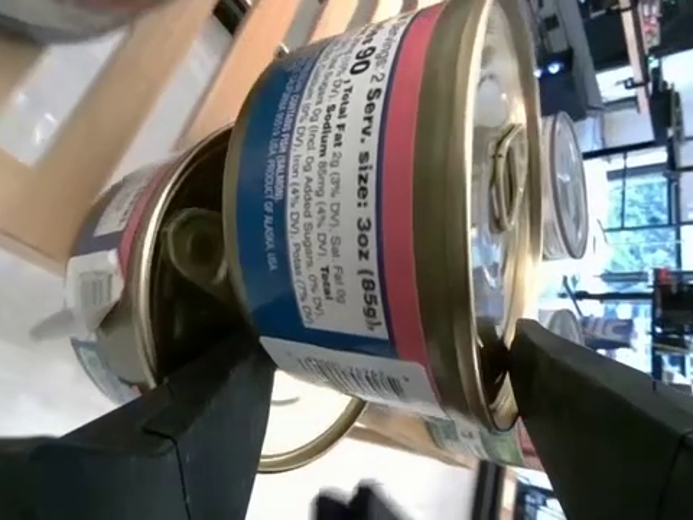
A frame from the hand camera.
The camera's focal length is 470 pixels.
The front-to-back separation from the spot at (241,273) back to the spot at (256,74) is 7.8 cm.
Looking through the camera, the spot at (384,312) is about 7.6 cm away.
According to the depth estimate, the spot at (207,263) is 10.5 cm from the camera.
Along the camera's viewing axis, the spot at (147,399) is 6.8 cm out.
